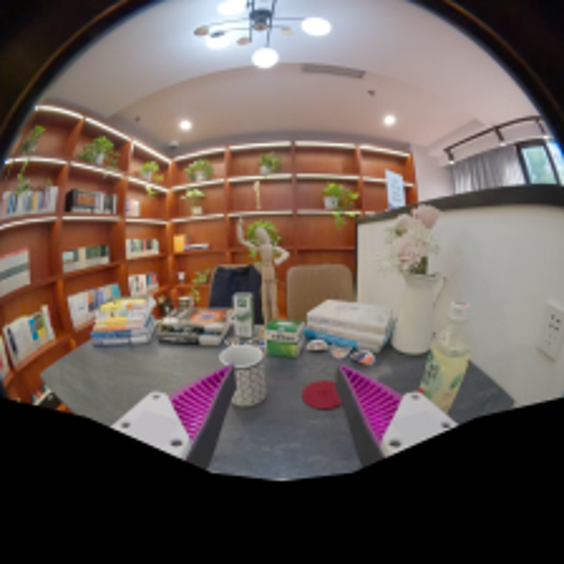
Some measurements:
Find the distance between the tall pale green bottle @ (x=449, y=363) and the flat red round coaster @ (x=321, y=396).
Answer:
0.25 m
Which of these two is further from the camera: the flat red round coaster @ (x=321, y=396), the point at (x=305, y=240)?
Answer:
The point at (x=305, y=240)
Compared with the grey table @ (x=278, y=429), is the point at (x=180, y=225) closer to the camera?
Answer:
No
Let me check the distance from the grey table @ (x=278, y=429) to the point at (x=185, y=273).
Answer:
2.86 m
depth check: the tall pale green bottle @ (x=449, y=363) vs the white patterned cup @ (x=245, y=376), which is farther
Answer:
The white patterned cup
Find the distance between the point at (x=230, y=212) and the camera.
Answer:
2.44 m
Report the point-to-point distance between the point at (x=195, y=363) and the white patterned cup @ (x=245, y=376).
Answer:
0.22 m
